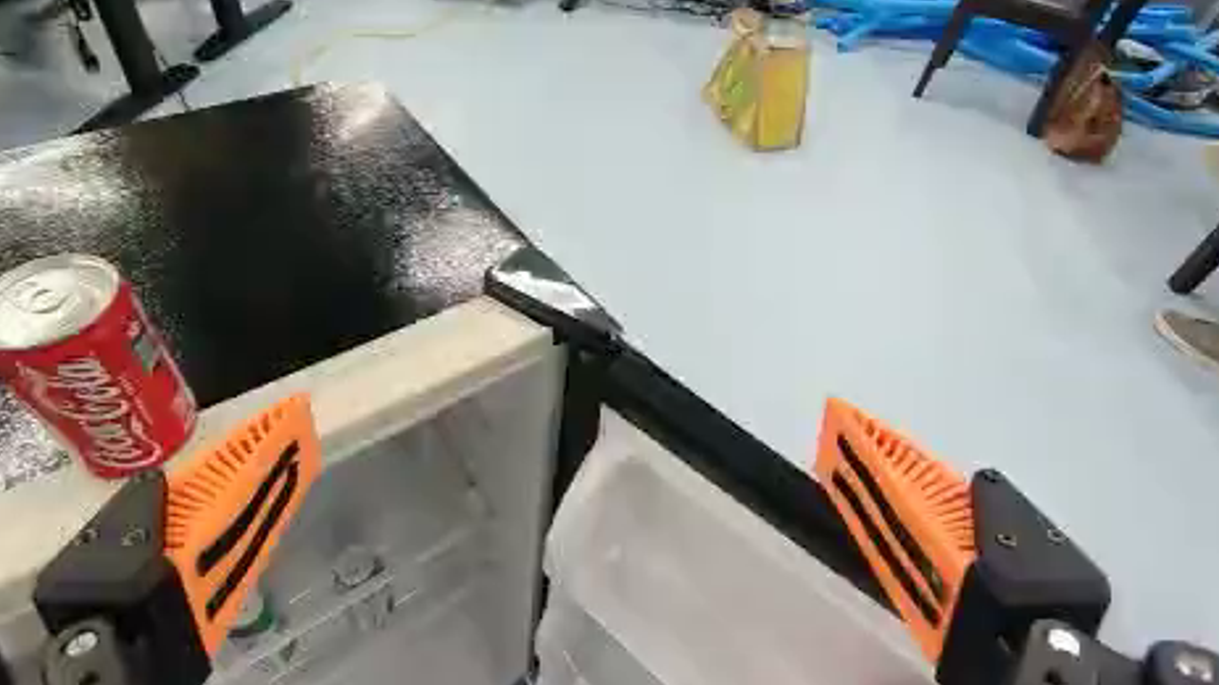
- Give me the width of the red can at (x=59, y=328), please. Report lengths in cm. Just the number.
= 6.2
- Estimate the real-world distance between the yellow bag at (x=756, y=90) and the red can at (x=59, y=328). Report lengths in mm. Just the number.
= 2094
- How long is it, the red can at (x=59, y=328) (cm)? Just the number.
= 10.9
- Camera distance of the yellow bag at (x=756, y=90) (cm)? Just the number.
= 206.7
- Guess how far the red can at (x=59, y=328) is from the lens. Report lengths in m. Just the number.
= 0.259
